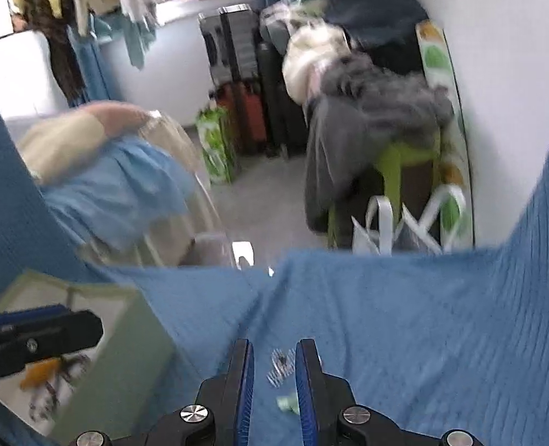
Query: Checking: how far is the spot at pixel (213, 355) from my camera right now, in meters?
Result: 0.362 m
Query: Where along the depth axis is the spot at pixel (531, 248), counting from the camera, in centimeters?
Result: 34.2 cm
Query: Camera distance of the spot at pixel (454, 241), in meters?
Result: 0.618 m
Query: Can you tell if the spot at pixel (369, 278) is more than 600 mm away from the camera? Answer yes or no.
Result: no
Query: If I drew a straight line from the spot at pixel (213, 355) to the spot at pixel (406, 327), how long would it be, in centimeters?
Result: 22.7 cm
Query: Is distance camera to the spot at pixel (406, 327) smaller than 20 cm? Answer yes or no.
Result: no
